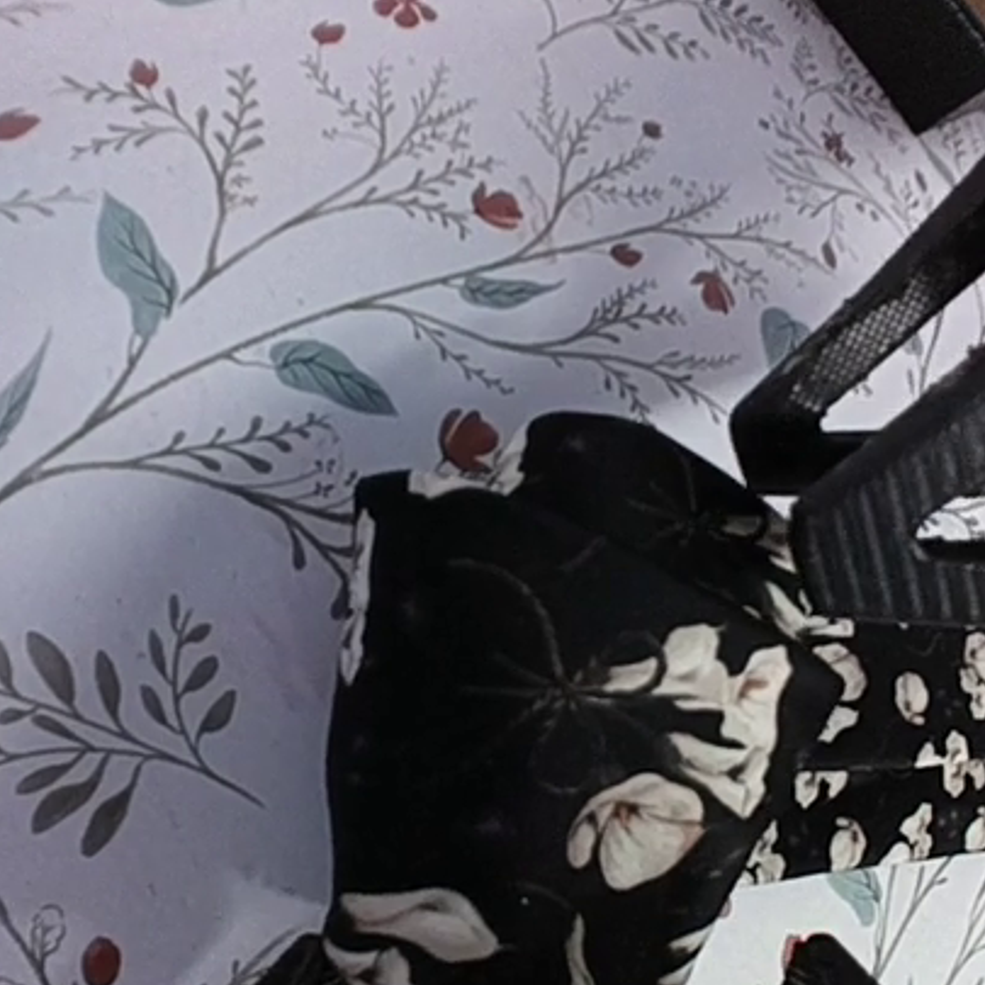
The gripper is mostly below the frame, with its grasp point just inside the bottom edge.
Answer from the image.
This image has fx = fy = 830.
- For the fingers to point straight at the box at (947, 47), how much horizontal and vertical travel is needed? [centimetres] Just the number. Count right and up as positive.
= +13.4, +14.9
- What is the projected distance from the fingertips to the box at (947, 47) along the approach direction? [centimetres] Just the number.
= 22.7
